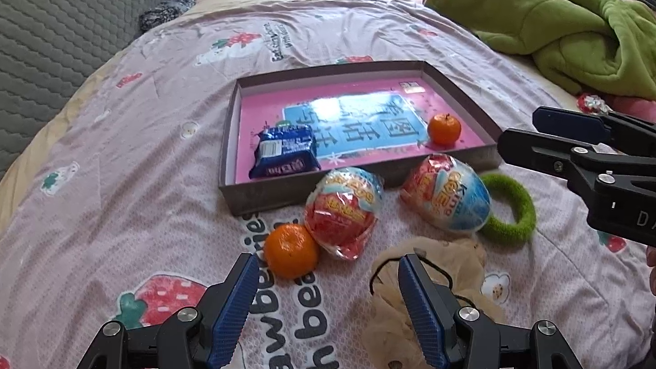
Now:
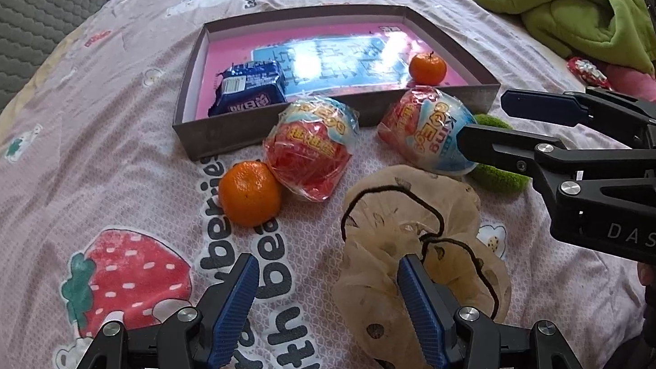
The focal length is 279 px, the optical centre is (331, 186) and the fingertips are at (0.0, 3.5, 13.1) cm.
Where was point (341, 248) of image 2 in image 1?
[368, 298]
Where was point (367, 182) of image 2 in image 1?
[391, 253]
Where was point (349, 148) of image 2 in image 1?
[376, 213]
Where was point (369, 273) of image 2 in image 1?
[391, 322]
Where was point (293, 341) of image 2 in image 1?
out of view
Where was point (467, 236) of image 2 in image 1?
[471, 291]
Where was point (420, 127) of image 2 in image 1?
[436, 194]
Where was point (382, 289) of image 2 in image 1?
[401, 335]
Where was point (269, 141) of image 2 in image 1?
[307, 207]
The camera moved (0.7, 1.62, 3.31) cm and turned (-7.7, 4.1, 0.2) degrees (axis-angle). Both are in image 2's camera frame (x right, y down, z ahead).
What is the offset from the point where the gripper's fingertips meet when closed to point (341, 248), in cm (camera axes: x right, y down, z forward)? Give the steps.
Match in image 1: (368, 298)
Lens distortion: small
With the camera's turn undone = (368, 298) rotated by (7.7, -4.1, -0.2) degrees = (347, 256)
Disparity in y = 256 - 248 = 8 px, too small to triangulate
Depth by eye ~ 16.2 cm
Right of the camera = (x - centre x) * depth / focal length = (341 - 331) * 16.2 / 279 = 0.6 cm
Down from the camera = (y - centre y) * depth / focal length = (248 - 186) * 16.2 / 279 = 3.6 cm
From the fingertips = (right, down, depth) - fingertips = (0.6, 3.6, 16.2) - (0.0, 3.5, 13.1) = (0.6, 0.1, 3.1) cm
Would the fingertips close on that exact spot? no
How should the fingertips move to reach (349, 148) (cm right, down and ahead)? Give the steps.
Match in image 1: (376, 213)
Lens distortion: small
With the camera's turn undone = (376, 213) rotated by (7.7, -4.1, -0.2) degrees = (356, 175)
Disparity in y = 175 - 148 = 27 px
Pixels from centre = 175 - 186 = -11 px
Depth = (focal length * move down - pixels from centre * move ahead) / disparity = (279 * 1.62 - (-11) * 3.31) / 27 = (451.98 - (-36.41)) / 27 = 488.39 / 27 = 18.1 cm
Right of the camera = (x - centre x) * depth / focal length = (349 - 331) * 18.1 / 279 = 1.2 cm
Down from the camera = (y - centre y) * depth / focal length = (148 - 186) * 18.1 / 279 = -2.5 cm
From the fingertips = (right, down, depth) - fingertips = (1.2, -2.5, 18.1) - (0.0, 3.5, 13.1) = (1.2, -6.0, 5.0) cm
Would the fingertips close on that exact spot? no
